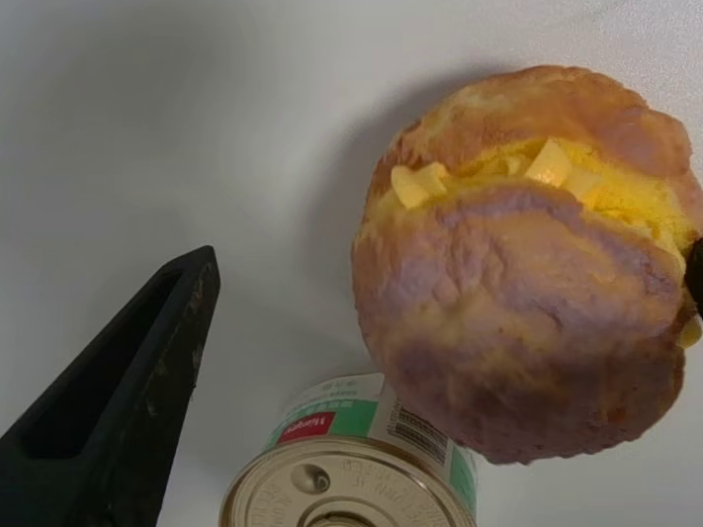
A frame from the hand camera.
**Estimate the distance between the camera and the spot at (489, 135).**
0.111 m

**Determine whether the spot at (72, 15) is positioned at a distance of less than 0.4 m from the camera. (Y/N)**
Y

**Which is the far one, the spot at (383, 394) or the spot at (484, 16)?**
the spot at (383, 394)

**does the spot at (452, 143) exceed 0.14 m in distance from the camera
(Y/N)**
N

